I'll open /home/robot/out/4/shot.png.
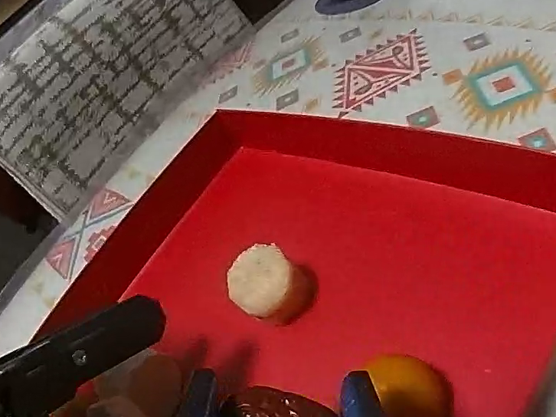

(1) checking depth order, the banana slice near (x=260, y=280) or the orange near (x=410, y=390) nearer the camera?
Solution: Looks like the orange.
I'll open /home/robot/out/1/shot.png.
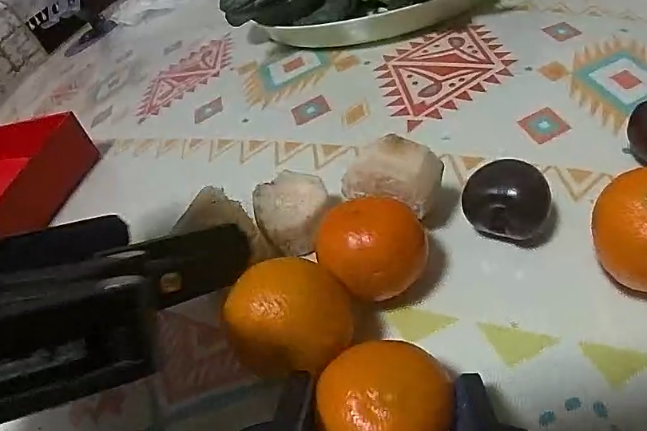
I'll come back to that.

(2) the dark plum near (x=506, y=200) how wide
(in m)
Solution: The dark plum near (x=506, y=200): about 0.028 metres.
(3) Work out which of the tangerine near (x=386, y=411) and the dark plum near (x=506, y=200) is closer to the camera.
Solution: The tangerine is in front.
